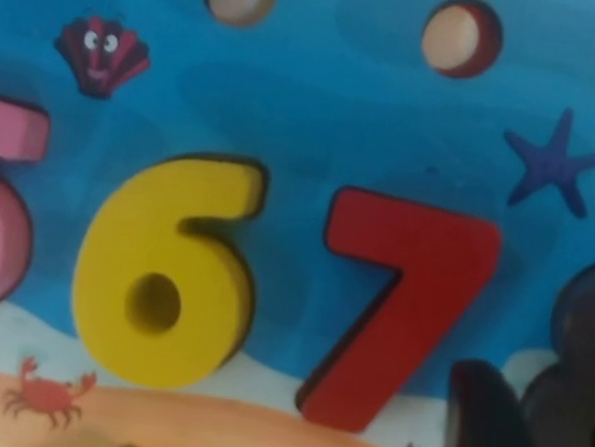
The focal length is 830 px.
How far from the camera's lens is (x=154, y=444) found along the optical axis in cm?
14.3

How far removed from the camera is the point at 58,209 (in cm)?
14.3

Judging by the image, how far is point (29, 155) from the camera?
140mm

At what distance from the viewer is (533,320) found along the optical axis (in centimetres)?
13.3

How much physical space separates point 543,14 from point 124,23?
0.224ft

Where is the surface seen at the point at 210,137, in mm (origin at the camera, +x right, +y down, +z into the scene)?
(-14, -14, 139)

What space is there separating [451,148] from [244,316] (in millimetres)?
43

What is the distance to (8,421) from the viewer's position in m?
0.148

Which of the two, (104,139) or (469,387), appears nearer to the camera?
(469,387)

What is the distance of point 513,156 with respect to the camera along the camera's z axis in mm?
133

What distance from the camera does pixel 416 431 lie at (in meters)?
0.136

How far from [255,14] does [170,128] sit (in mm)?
23

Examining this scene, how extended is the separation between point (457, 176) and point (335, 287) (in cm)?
2.7

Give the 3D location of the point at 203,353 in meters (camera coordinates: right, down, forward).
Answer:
(-0.015, 0.021, 0.133)

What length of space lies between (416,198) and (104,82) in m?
0.055

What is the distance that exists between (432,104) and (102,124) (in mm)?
55

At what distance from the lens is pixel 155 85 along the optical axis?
0.139m

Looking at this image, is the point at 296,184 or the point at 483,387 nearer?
the point at 483,387

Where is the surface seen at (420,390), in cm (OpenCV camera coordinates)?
(2.0, 2.8, 13.5)

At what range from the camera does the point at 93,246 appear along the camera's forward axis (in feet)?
0.443
